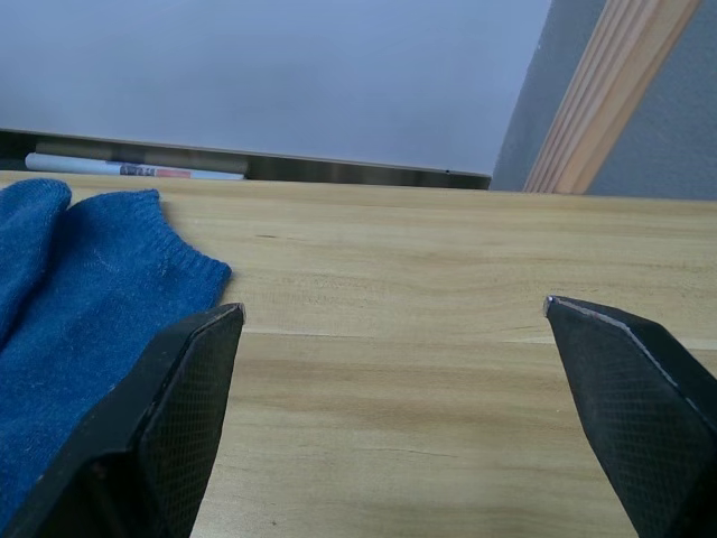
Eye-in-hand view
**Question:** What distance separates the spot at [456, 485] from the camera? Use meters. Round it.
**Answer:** 0.16 m

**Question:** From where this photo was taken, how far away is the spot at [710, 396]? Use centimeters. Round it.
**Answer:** 6 cm

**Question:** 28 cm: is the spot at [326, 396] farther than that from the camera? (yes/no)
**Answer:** no

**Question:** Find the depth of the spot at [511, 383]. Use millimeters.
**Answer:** 181 mm

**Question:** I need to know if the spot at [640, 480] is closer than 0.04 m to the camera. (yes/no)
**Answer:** no

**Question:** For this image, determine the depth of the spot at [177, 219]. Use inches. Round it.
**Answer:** 9 in

